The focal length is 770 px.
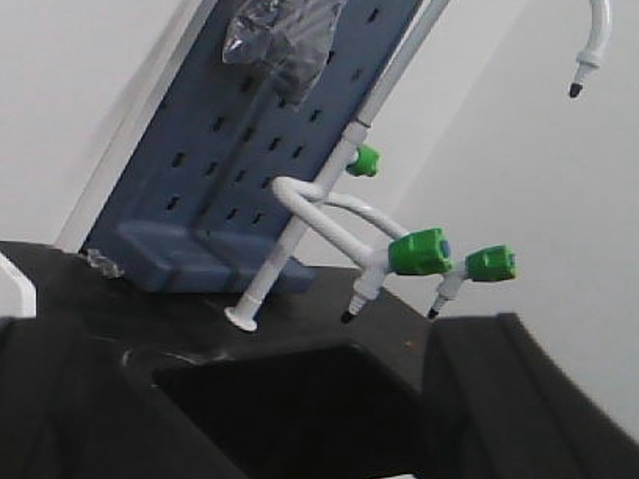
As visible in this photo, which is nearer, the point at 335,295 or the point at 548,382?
the point at 548,382

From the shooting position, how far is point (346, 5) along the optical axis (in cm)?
94.0

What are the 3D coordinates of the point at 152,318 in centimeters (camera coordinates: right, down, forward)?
(-17.1, 8.2, 79.1)

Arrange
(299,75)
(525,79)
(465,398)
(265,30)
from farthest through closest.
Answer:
(525,79)
(299,75)
(265,30)
(465,398)

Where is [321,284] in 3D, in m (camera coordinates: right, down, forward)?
(0.003, 0.074, 1.293)

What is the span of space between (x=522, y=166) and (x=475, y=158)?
0.09m

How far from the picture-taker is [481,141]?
56.92 inches

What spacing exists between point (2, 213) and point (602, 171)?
1.01 meters

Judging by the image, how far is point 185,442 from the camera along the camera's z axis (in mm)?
625

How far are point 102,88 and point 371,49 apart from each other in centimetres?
43.8

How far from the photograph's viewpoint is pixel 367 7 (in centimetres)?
97.9

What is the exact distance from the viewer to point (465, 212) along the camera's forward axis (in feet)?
4.78

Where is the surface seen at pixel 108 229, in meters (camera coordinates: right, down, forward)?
(-0.227, -0.010, 0.820)

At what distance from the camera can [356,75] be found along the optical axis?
105.8 cm

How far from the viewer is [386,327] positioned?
4.202ft

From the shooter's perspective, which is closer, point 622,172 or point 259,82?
point 259,82

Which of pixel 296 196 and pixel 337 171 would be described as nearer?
pixel 296 196

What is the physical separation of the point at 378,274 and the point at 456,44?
716 mm

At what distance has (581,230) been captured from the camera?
4.492 ft

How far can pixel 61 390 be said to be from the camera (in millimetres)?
99

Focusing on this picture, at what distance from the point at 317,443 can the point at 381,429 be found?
0.291 feet

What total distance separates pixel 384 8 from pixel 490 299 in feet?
2.07

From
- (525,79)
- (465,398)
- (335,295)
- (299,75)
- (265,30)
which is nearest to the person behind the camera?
(465,398)
